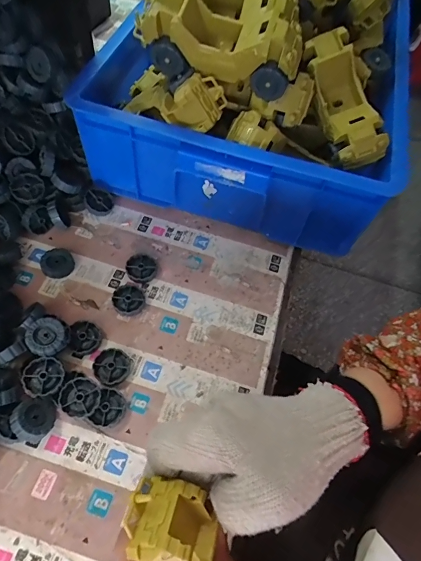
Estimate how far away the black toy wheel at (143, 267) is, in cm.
46.2
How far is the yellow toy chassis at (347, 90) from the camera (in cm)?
40.6
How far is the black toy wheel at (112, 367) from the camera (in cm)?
39.9
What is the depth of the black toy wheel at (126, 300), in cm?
44.1
